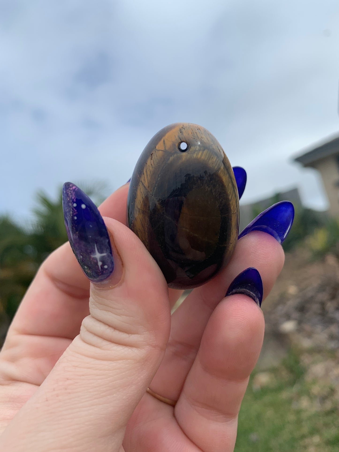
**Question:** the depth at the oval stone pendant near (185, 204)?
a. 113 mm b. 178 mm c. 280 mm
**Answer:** a

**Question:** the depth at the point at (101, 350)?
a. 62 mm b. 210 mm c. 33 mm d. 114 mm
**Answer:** d

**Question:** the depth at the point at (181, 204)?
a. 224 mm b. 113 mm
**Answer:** b

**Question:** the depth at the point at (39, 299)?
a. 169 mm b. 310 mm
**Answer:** a

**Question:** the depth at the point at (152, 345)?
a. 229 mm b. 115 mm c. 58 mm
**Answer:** b

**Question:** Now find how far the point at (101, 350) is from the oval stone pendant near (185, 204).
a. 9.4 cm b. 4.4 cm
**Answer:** b

